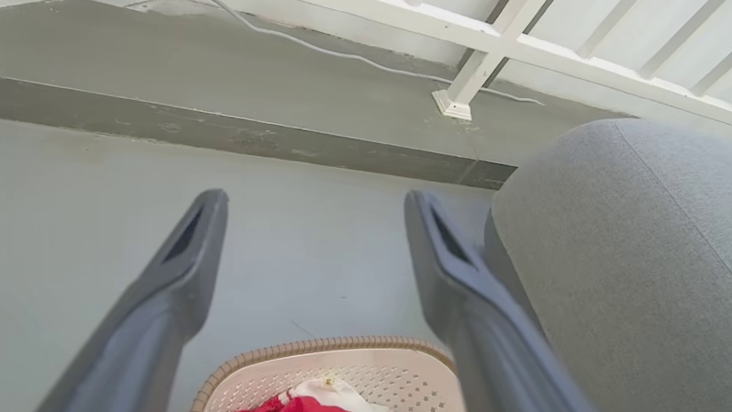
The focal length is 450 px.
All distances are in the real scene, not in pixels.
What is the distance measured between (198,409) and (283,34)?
700mm

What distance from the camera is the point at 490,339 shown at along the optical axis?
7.4cm

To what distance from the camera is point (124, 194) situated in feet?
1.845

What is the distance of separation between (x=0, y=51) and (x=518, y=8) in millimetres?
803

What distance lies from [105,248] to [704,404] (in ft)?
2.083

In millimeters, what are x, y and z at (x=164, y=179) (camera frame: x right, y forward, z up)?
(-288, 607, 38)

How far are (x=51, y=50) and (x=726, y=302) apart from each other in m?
0.844

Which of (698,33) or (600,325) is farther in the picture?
(698,33)

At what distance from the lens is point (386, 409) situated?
1.721 feet

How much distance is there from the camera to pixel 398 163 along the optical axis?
0.809 m

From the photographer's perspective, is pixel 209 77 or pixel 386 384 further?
pixel 209 77

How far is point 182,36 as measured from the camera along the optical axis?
28.10 inches

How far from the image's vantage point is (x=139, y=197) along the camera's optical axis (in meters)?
0.570

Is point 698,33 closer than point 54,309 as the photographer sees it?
No

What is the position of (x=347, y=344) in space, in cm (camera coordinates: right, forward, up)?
(-1.9, 43.3, -13.1)

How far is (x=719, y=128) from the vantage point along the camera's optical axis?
3.808ft

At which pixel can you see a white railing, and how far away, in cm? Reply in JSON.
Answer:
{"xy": [356, 0], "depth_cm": 67.4}

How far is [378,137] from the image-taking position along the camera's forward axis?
0.767 m
